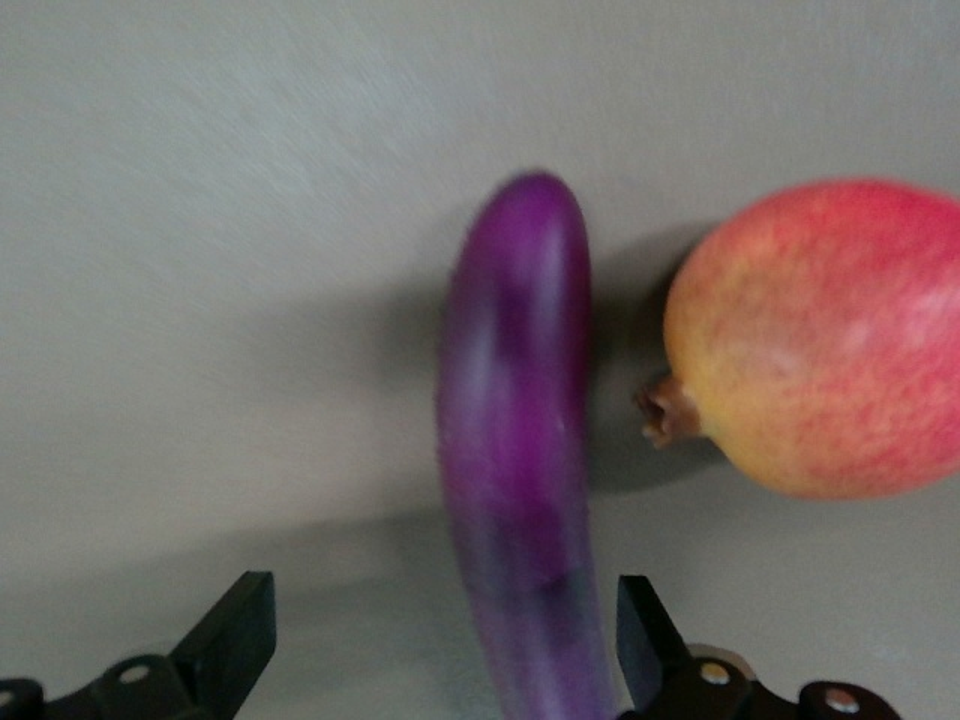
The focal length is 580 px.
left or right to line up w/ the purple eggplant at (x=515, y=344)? right
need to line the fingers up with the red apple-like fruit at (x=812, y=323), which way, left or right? right
